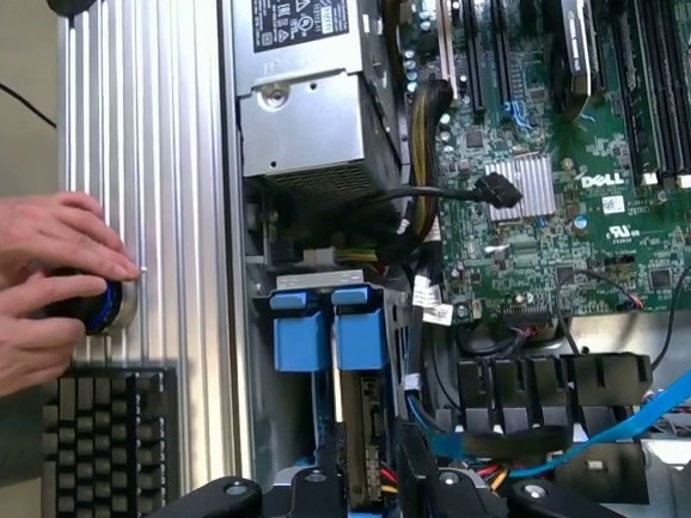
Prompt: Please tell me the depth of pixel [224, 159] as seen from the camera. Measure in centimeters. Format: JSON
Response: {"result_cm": 24}

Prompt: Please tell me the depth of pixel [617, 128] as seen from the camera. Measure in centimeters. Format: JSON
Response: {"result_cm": 34}

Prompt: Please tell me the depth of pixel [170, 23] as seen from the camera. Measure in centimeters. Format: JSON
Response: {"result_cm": 46}

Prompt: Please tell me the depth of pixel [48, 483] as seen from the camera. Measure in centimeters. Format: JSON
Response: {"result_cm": 40}

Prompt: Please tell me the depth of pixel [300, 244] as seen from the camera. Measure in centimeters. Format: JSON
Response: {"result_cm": 29}

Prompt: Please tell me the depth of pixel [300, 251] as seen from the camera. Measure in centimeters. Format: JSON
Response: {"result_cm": 26}

